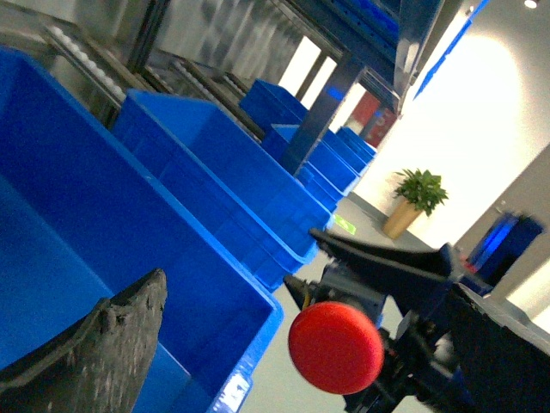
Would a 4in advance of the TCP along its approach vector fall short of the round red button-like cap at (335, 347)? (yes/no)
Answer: No.
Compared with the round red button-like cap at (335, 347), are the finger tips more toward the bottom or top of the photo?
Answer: Top.
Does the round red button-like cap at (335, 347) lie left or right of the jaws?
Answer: Right.
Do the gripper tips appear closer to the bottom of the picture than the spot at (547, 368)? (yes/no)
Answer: No.
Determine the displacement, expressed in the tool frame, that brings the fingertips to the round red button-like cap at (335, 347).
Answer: 0.9in to the right, then 3.0in down, then 1.5in forward.
